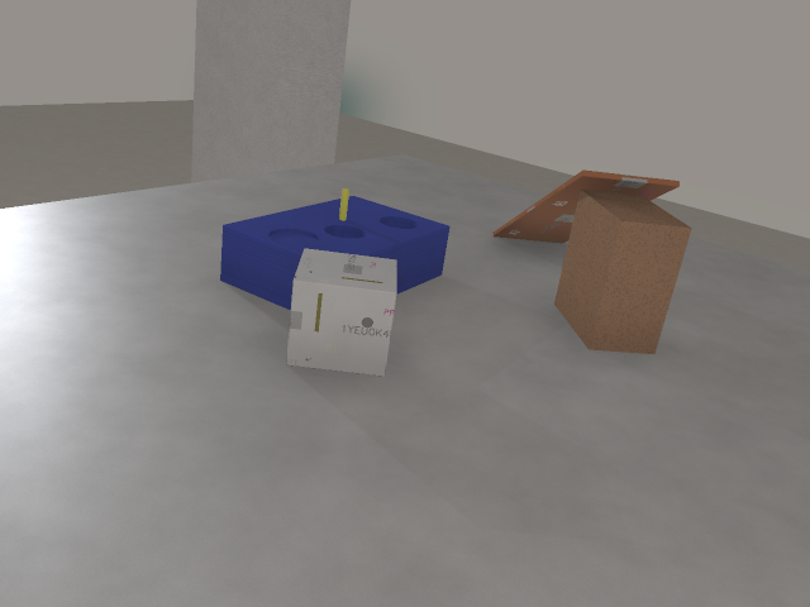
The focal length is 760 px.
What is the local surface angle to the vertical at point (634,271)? around 0 degrees
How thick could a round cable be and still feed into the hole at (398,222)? around 1.3 inches
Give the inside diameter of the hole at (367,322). around 0.3 inches
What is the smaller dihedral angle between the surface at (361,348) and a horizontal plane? around 90 degrees
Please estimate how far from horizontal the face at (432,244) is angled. around 90 degrees
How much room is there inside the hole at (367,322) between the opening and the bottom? around 0.5 inches
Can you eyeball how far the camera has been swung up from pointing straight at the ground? around 68 degrees
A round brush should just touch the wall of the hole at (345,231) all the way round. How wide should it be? around 1.3 inches
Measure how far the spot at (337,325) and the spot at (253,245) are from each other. around 4.9 inches
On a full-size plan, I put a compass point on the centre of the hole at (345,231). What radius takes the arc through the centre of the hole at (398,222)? around 2.4 inches
